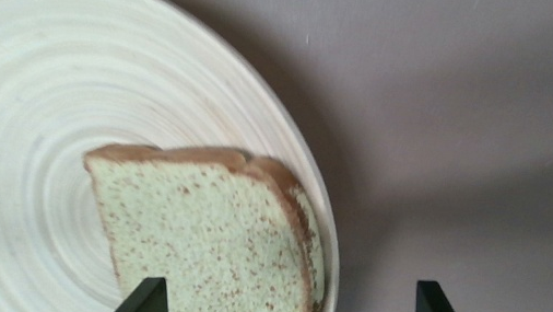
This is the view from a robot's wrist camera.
Operator: Would a 3 centimetres advance of the TCP along its approach vector fall short of the bread at (216, 221)? (yes/no)
Robot: yes
Operator: How far is the plate at (85, 62) in front of your fingers, counting only the direction they point (cm)?
Robot: 8.6 centimetres
Operator: Which direction along the image's vertical axis must the gripper shift to point at the plate at (85, 62)?
Robot: up
Operator: Give me the side offset to the plate at (85, 62), measured from the fingertips. [cm]
Robot: left: 12.2 centimetres
Operator: Calculate the tool-frame translation, excluding approach, that aligns the gripper with the bread at (216, 221). [cm]
Robot: left: 4.3 centimetres, up: 1.0 centimetres
